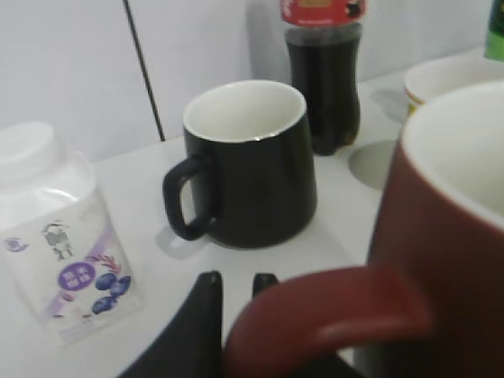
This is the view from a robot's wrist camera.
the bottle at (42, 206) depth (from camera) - 8 inches.
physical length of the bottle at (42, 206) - 5 inches.
